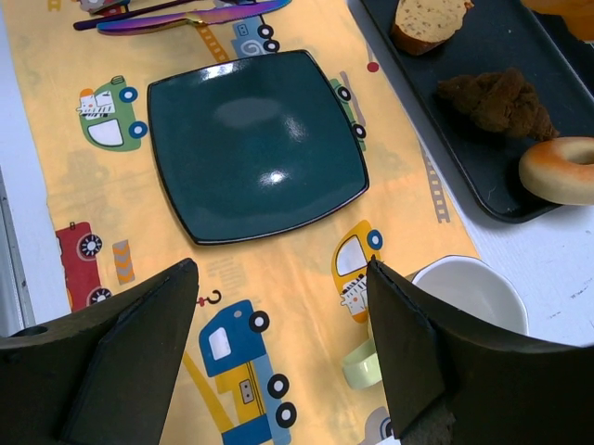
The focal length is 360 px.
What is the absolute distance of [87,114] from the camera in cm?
35.5

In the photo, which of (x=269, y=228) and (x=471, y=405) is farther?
(x=269, y=228)

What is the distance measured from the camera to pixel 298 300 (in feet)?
1.050

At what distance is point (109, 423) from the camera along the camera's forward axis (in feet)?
0.259

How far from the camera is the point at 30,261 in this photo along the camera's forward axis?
309 mm

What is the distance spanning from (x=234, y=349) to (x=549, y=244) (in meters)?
0.326

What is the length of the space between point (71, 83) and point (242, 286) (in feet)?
0.891

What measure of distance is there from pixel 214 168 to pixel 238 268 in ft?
0.305

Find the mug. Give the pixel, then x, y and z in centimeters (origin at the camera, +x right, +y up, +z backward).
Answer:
(469, 292), at (12.0, -4.5, -25.1)

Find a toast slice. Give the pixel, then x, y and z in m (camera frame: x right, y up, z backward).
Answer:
[427,20], at (0.147, 0.234, -0.405)

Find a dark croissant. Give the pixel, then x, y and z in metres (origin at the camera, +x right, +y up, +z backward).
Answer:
(497, 100), at (0.192, 0.123, -0.347)

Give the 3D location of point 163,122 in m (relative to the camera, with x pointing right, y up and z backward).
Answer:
(-0.124, 0.097, -0.335)

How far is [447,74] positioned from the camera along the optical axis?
413mm

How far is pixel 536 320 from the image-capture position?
33.8 cm

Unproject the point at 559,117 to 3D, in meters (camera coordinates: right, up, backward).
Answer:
(0.298, 0.126, -0.409)

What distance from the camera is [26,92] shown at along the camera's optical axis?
356 millimetres

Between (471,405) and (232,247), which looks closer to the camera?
(471,405)

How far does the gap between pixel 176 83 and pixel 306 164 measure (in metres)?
0.147

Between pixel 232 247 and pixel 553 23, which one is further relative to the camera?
pixel 553 23

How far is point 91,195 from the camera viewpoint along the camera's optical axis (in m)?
0.330

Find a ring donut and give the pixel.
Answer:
(566, 169)
